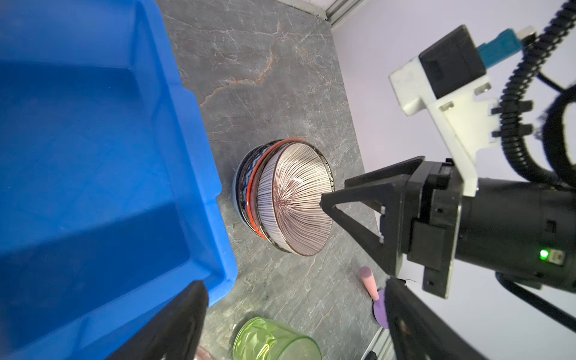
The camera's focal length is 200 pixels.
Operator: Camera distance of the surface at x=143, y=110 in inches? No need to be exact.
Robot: 9 inches.
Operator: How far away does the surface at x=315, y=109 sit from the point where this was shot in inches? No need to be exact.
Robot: 17 inches.
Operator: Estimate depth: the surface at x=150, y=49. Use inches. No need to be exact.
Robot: 7 inches.
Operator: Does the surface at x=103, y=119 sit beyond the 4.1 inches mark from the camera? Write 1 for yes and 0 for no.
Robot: 1
